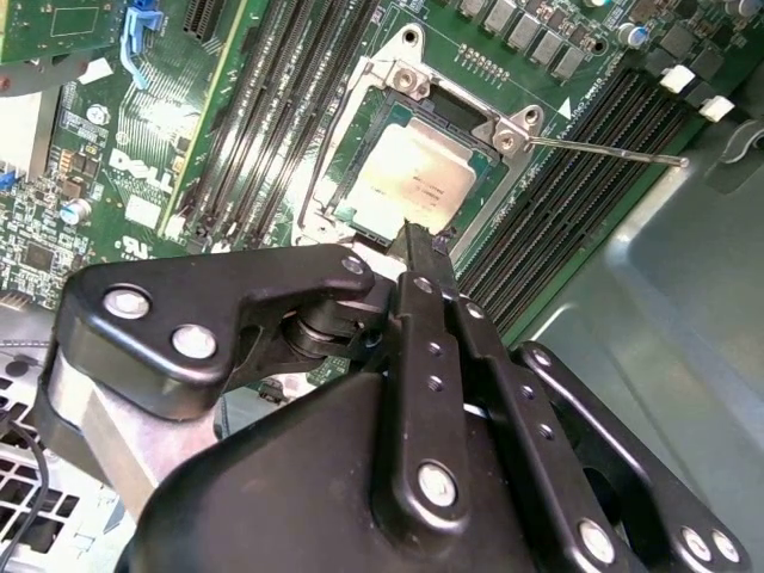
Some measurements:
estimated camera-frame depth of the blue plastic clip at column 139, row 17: 6.1 in.
